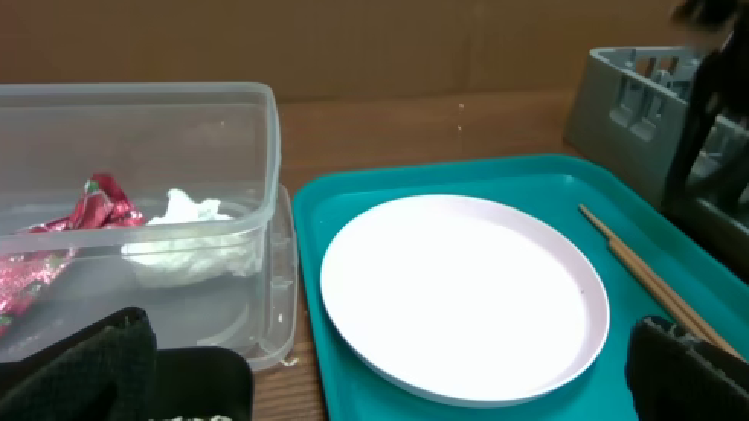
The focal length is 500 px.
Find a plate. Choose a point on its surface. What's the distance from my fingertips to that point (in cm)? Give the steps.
Where the fingertips would meet: pixel (388, 336), depth ≈ 9.5 cm
Plate: pixel (464, 298), depth ≈ 33.3 cm
Forward = object depth − fingertip depth = 33.3 − 9.5 = 23.8 cm
Right of the fingertips ≈ 4.9 cm
Down from the fingertips ≈ 5.9 cm
Total distance = √(forward² + right² + down²) = √(23.8² + 4.9² + 5.9²) = 25.0 cm
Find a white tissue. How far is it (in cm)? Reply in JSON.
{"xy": [180, 263], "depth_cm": 23.7}
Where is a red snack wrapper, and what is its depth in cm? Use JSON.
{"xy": [11, 275], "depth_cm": 22.4}
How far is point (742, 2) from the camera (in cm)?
27.6
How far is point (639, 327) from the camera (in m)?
0.093
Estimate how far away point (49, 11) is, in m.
0.503
